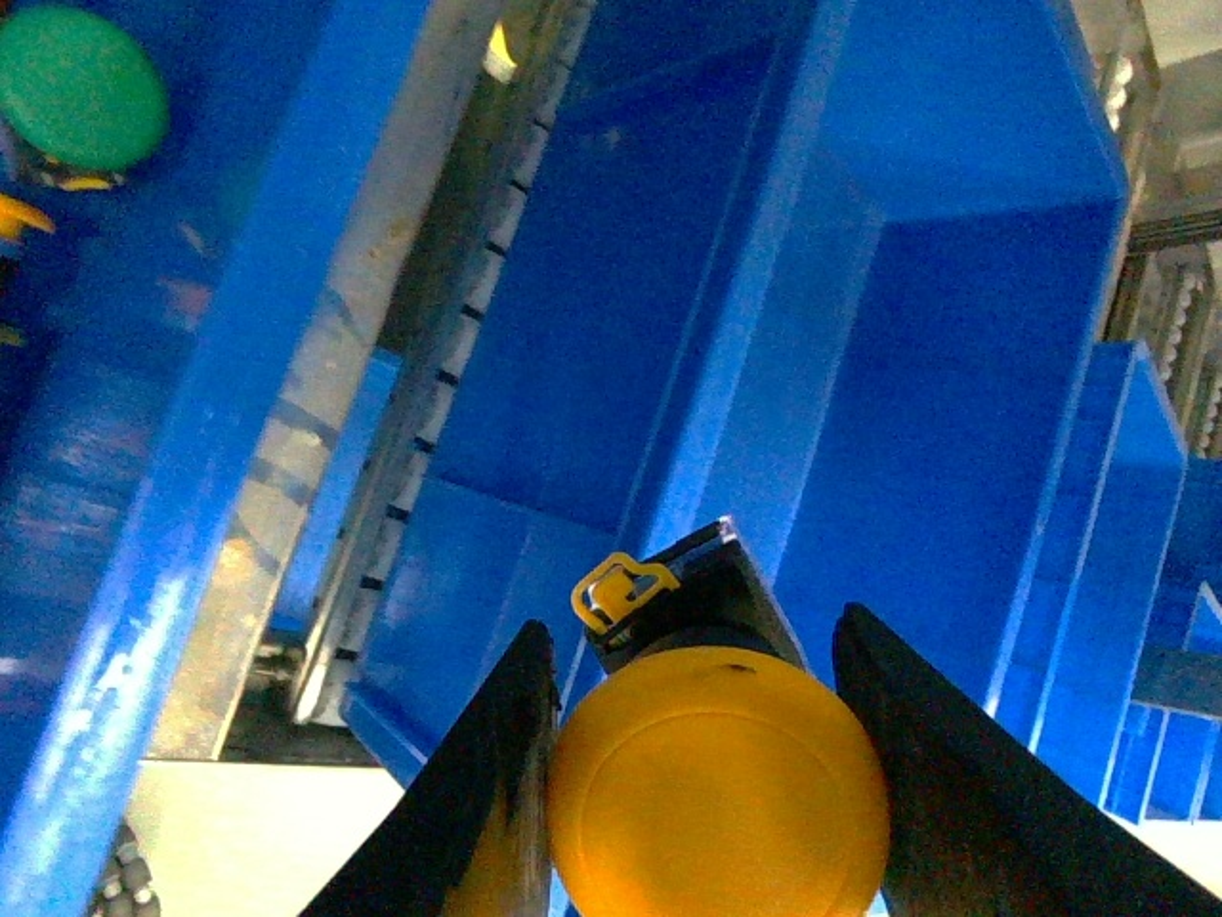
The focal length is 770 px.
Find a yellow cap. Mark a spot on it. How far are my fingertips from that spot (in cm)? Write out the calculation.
Where the fingertips would meet: at (675, 630), depth: about 10.2 cm
Yellow cap: at (715, 782), depth: about 7.6 cm
Forward = object depth - fingertip depth = 7.6 - 10.2 = -2.6 cm
Right of the fingertips: about 0.2 cm
Down from the fingertips: about 1.0 cm
Straight-line distance = sqrt(forward^2 + right^2 + down^2) = sqrt((-2.6)^2 + 0.2^2 + 1.0^2) = 2.8 cm
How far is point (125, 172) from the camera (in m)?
0.242
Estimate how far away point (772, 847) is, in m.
0.075
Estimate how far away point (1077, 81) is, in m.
0.473
